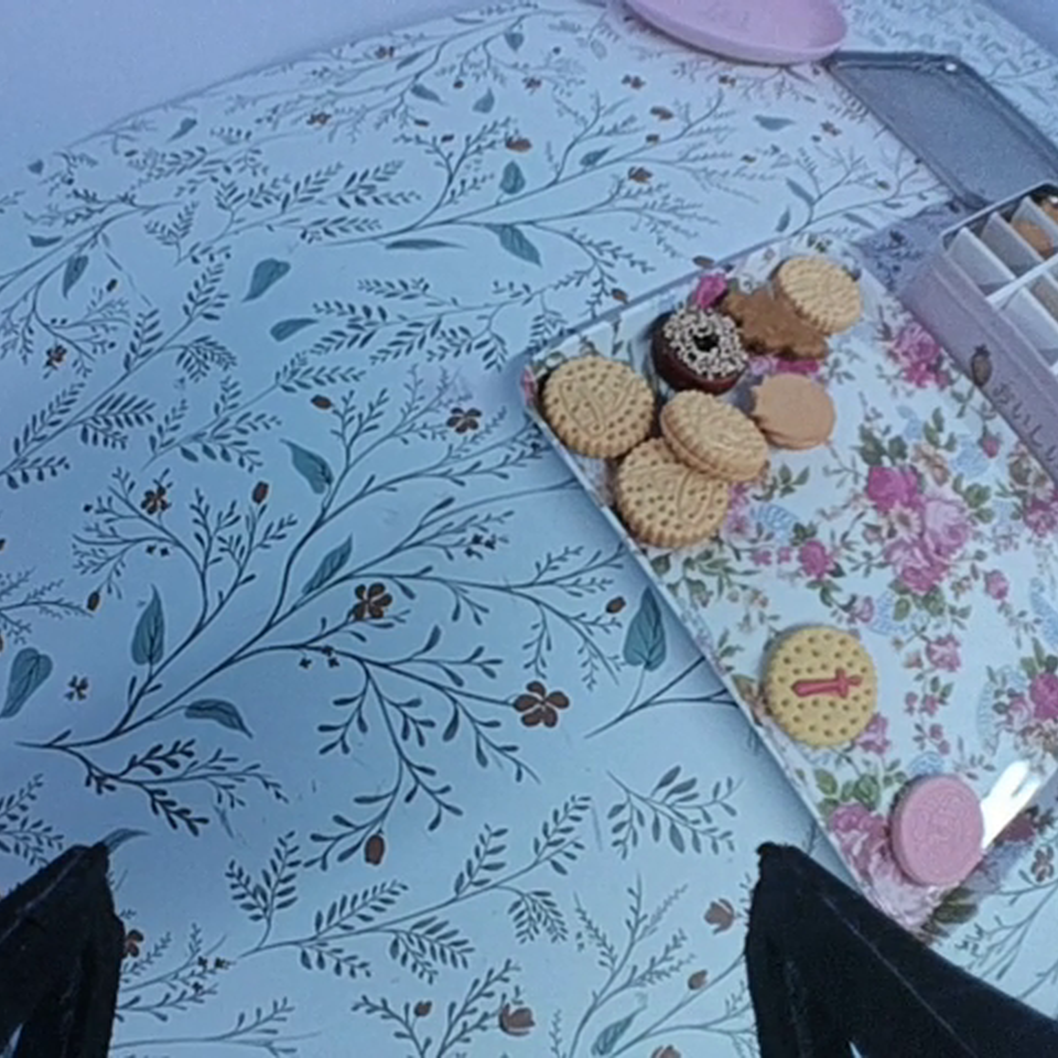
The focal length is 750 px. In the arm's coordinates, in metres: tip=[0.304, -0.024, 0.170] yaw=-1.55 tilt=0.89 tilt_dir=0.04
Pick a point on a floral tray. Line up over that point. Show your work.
Floral tray: pixel (918, 534)
Going straight down, the gripper lands at: (445, 872)
Offset right in the image ≈ 0.213 m
Offset up in the image ≈ 0.124 m
Image right, in the arm's axes = (cos(yaw), sin(yaw)) = (cos(-1.55), sin(-1.55)) = (0.021, -1.000)
Image up, in the arm's axes = (-sin(yaw), cos(yaw)) = (1.000, 0.021)
Move = offset right · image right + offset up · image up = 0.213 · (0.021, -1.000) + 0.124 · (1.000, 0.021) = (0.128, -0.210) m
Goal = tip + move = (0.304, -0.024) + (0.128, -0.210) = (0.432, -0.234) m
Distance to move = √(0.128² + (-0.210)²) = 0.246 m
Lined up already (within 0.02 m)? 0.246 ≥ 0.02, so no
